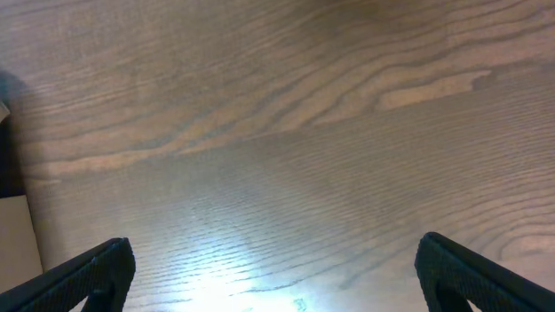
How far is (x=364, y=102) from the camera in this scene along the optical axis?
306mm

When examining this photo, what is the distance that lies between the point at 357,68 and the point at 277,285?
25.0 cm

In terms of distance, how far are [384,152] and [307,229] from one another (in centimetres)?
11.6

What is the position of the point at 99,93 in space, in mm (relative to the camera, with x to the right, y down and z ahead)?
(-202, -70, 320)

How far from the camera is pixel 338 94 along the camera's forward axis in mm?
307

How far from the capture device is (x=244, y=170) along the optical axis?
314mm

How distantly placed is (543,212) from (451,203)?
92mm

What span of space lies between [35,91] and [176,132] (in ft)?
0.568

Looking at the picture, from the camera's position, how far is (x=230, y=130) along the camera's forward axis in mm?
314

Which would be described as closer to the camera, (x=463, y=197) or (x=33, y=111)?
(x=463, y=197)

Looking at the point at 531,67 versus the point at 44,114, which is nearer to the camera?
the point at 531,67

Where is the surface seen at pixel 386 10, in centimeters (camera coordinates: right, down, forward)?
(11.5, -15.4, 30.3)

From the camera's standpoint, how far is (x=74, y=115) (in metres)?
0.322

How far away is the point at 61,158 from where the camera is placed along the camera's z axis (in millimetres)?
324

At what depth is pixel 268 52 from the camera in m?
0.310

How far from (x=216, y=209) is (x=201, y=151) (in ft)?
0.215

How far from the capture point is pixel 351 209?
1.016 feet

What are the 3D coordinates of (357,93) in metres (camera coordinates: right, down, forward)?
(0.085, -0.066, 0.306)

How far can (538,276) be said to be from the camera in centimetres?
30.2

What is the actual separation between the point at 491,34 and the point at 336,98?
0.171m
